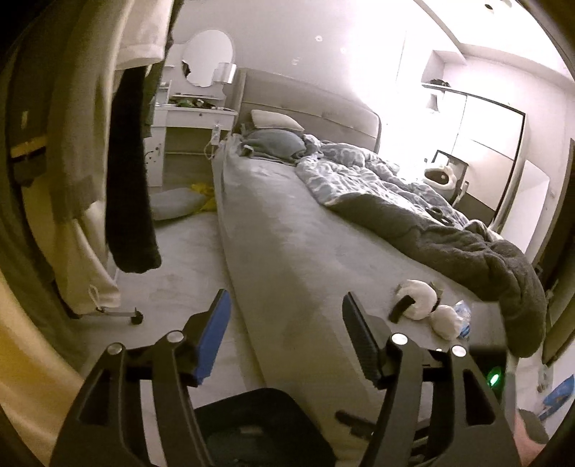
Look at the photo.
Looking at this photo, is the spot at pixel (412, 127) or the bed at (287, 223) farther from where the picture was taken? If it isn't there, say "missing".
The farther one is the spot at pixel (412, 127).
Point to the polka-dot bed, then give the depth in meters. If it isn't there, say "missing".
missing
